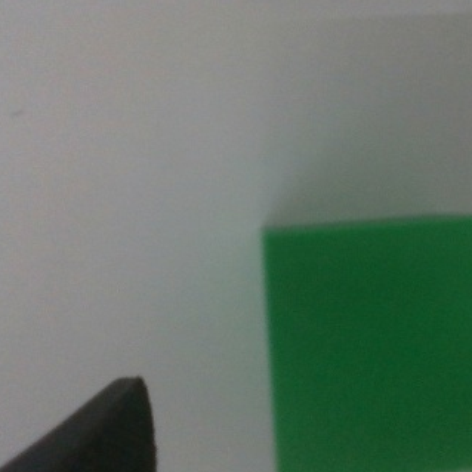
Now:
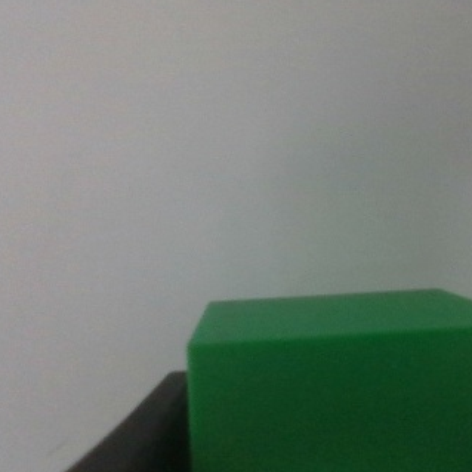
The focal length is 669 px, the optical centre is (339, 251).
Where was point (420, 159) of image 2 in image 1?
[428, 171]
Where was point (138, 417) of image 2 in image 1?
on the gripper
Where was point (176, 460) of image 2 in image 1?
on the gripper
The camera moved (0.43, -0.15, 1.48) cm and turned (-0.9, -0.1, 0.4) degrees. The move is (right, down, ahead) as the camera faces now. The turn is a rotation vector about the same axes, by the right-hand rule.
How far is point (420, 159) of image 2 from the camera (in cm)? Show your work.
Match in image 1: (428, 171)
Lens distortion: small
Corrected for the turn = (428, 171) rotated by (0.9, 0.1, -0.4) degrees = (429, 160)
Disparity in x = 429 − 420 = 9 px, too small to triangulate
Depth by eye ≈ 18.1 cm
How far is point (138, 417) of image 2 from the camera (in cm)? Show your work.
Match in image 1: it moves with the camera, so can't triangulate
Depth by eye ≈ 10.0 cm
